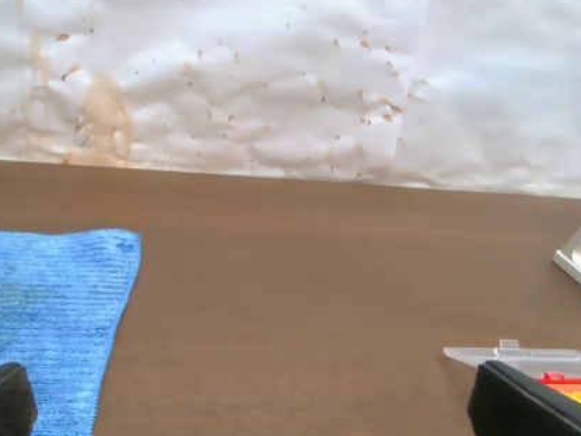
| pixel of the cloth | (42, 292) |
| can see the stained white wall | 1. |
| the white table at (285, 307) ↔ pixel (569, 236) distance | No white table in this image. |
